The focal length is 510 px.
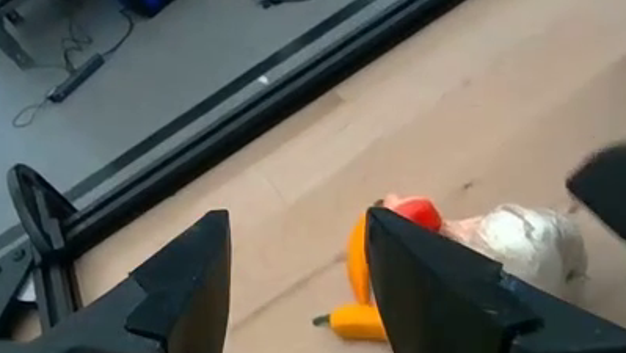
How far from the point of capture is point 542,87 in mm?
319

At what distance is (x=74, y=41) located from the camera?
2.311m

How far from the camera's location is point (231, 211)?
0.330m

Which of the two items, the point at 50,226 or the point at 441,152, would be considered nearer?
the point at 441,152

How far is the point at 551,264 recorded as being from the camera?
0.219 m

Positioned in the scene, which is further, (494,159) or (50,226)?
(50,226)

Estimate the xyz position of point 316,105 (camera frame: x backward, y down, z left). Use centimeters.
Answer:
(-36.5, -5.1, -0.1)

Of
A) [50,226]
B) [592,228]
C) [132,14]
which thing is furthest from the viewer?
[132,14]

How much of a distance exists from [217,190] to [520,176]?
0.184 metres

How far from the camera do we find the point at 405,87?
352mm

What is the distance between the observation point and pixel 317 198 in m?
0.317

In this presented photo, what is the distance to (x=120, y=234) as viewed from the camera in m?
0.346

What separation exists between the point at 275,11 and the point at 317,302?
1.795 metres

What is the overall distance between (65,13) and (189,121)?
1402 millimetres

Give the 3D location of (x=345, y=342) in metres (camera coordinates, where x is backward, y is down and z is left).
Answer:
(-0.260, 0.082, -0.015)

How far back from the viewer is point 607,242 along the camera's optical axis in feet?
0.839

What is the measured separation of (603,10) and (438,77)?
0.356 ft
